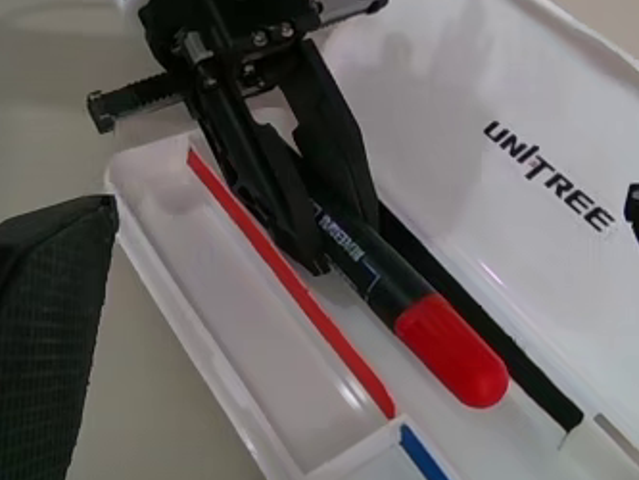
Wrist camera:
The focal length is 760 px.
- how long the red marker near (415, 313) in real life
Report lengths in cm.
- 8.2 cm
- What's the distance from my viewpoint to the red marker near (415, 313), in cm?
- 23.6 cm
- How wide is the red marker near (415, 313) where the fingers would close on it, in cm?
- 1.9 cm
